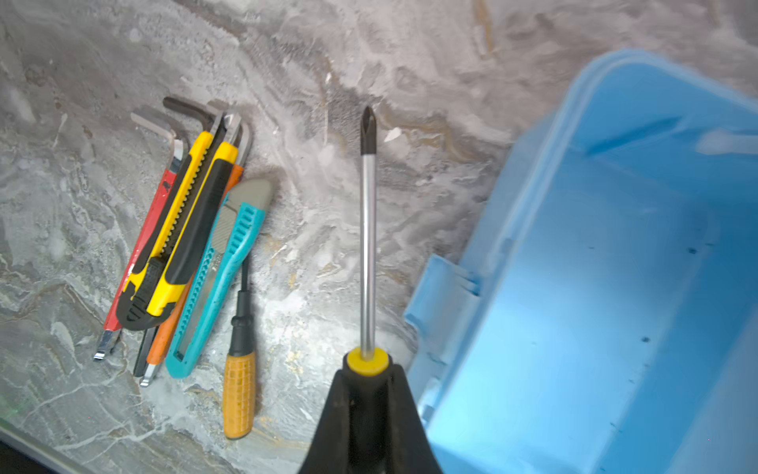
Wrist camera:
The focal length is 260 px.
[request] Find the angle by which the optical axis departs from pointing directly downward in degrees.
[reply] 3
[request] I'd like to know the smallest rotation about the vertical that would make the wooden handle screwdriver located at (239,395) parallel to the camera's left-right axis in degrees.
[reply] 90
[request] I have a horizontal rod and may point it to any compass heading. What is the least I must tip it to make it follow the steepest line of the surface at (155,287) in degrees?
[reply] 3
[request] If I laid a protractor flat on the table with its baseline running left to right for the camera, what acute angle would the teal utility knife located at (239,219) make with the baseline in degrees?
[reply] 63
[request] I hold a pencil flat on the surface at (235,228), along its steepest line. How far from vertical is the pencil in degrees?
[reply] 84
